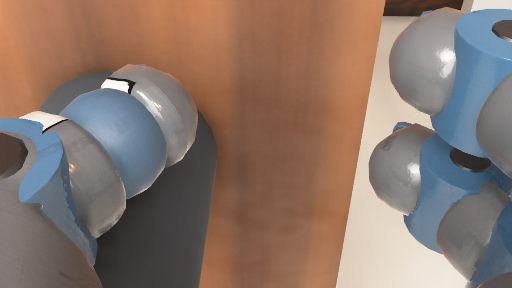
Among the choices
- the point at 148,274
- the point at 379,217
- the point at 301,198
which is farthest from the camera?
the point at 379,217

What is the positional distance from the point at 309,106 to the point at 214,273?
10.8cm

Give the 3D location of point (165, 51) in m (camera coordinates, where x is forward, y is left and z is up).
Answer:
(0.156, 0.030, 0.030)

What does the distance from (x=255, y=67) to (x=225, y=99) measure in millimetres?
17

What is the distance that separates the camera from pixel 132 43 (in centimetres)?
15.5

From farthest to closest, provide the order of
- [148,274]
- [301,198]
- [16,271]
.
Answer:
[301,198] > [148,274] > [16,271]

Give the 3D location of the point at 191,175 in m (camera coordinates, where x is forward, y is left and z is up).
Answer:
(0.147, 0.020, -0.010)

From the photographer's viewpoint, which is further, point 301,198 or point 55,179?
point 301,198

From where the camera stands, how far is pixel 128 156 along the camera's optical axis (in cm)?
9.3

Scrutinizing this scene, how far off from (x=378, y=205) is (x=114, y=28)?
0.43 m

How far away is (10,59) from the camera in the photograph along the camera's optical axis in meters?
0.16

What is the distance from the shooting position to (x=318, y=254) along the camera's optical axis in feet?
0.73

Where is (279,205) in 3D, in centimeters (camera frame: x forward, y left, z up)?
(20.2, -1.0, -2.6)

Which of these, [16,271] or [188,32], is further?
[188,32]

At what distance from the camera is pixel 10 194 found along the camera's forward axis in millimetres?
73

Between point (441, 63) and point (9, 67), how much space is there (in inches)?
5.49

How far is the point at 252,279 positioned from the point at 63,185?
17.0 centimetres

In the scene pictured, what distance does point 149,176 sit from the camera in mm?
99

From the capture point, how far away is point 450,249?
0.10 meters

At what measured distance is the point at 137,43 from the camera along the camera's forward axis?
0.15 meters

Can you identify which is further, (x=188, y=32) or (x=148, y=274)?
(x=188, y=32)

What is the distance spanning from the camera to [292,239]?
8.49 inches

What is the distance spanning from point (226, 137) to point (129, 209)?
65 mm
